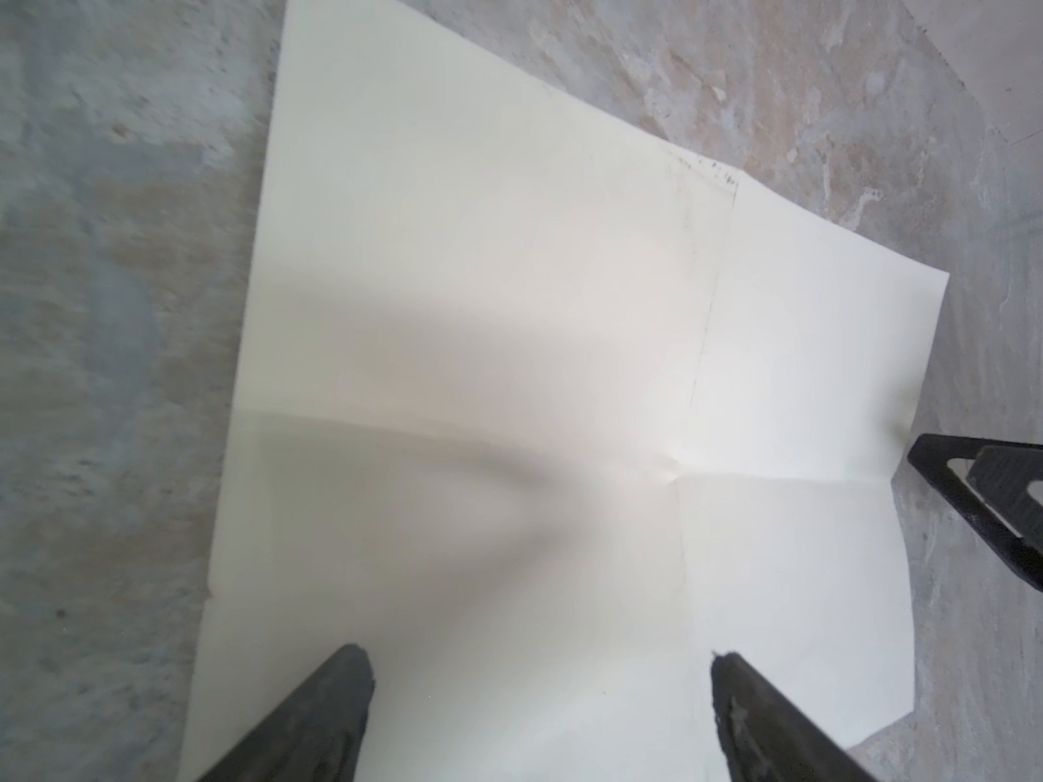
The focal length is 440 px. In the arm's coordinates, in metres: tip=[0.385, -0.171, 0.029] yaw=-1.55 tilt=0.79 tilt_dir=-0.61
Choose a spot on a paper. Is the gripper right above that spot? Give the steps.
Paper: at (583, 370)
Spot straight below the gripper: (489, 636)
Offset right in the picture ≈ 0.027 m
Offset up in the picture ≈ 0.069 m
Picture right, in the arm's axes = (cos(yaw), sin(yaw)) = (cos(-1.55), sin(-1.55)) = (0.021, -1.000)
Picture up, in the arm's axes = (-sin(yaw), cos(yaw)) = (1.000, 0.021)
Move = offset right × picture right + offset up × picture up = 0.027 × (0.021, -1.000) + 0.069 × (1.000, 0.021) = (0.070, -0.026) m
Goal = tip + move = (0.385, -0.171) + (0.070, -0.026) = (0.455, -0.197) m
Distance to move = √(0.070² + (-0.026)²) = 0.075 m
Lined up (within 0.02 m)? 0.075 ≥ 0.02, so no
